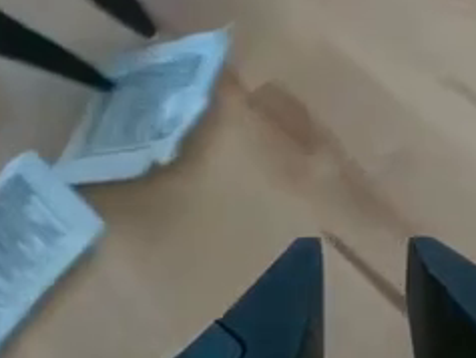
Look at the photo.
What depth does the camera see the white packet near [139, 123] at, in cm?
Its depth is about 20.5 centimeters.

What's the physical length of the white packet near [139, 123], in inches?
Probably 2.2 inches.

